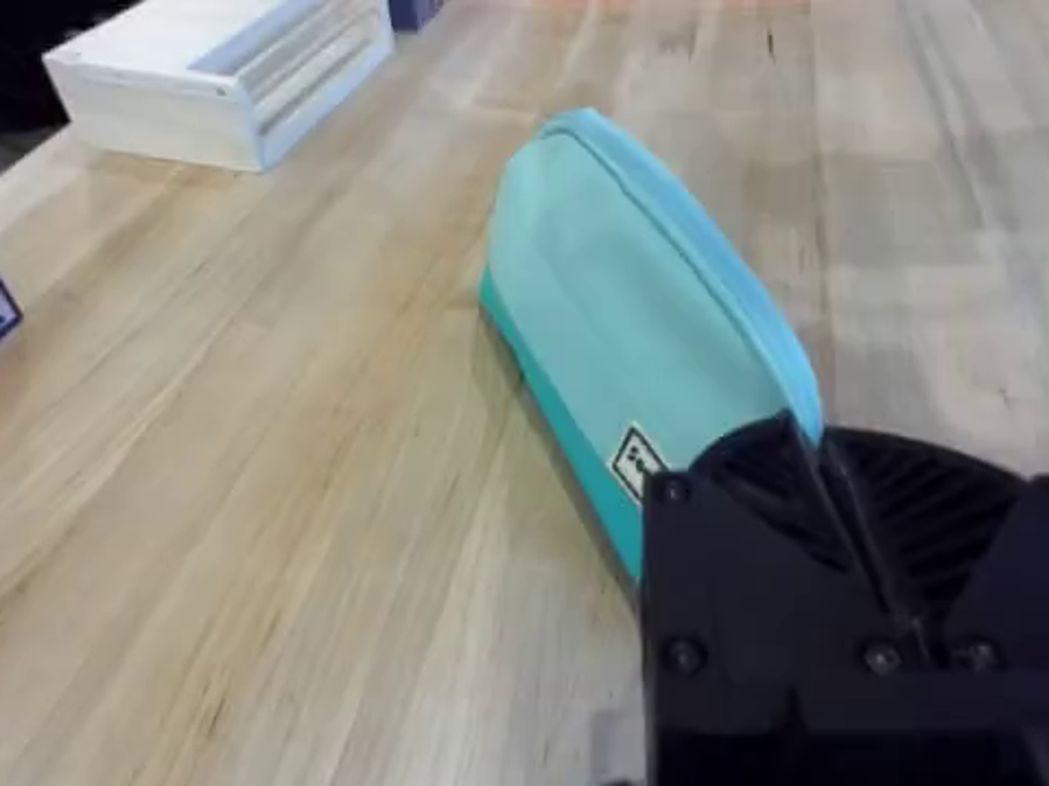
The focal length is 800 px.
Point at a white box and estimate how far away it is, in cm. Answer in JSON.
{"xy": [202, 79], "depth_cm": 41.9}
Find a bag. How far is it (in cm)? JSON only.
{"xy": [632, 313], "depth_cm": 24.5}
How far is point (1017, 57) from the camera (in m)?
0.709
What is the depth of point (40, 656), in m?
0.243
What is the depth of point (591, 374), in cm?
26.3
